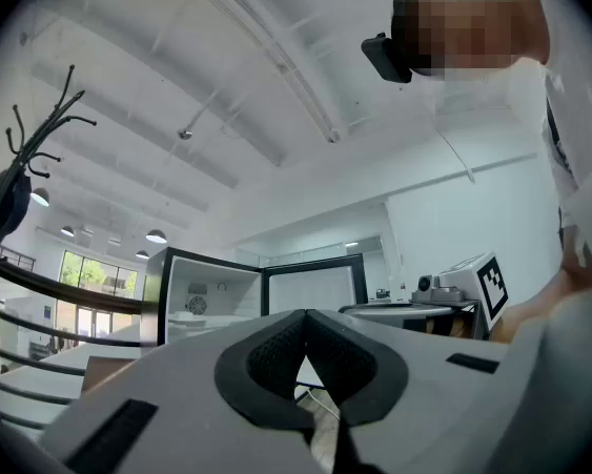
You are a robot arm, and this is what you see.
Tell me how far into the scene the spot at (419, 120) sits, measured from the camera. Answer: approx. 2116 mm
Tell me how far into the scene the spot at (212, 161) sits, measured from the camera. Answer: approx. 3525 mm
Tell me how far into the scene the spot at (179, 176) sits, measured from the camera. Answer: approx. 3761 mm
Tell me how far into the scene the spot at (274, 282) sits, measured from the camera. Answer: approx. 761 mm
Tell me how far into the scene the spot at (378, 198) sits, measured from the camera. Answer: approx. 2362 mm
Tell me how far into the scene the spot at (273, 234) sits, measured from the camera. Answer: approx. 3777 mm
